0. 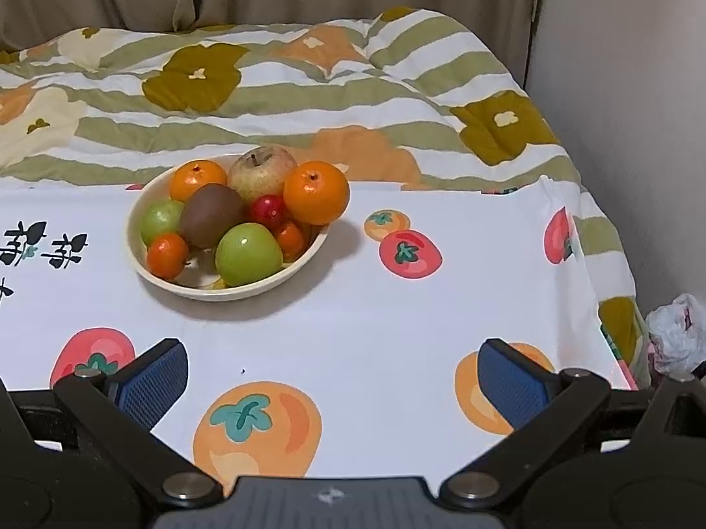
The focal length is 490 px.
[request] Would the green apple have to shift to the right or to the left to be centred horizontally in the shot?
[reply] right
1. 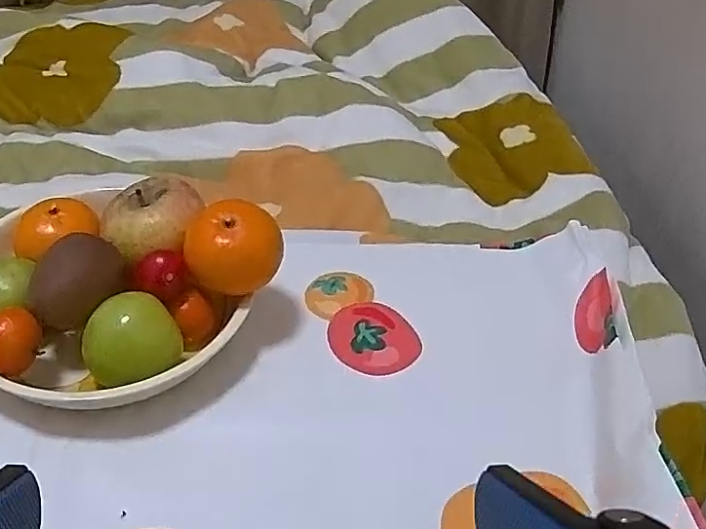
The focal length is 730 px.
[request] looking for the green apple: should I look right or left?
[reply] left
